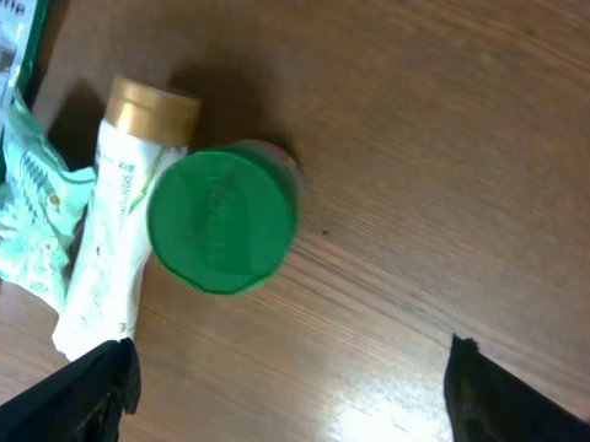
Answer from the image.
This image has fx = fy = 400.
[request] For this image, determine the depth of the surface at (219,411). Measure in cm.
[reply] 30.0 cm or so.
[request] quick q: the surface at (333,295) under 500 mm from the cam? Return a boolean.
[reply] True
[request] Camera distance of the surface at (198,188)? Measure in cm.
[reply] 17.1 cm.
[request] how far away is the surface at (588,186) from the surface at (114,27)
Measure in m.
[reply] About 0.296 m, straight-line.
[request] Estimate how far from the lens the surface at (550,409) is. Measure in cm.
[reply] Somewhere near 6.5 cm.
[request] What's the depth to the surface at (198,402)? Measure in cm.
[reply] Somewhere near 30.0 cm.
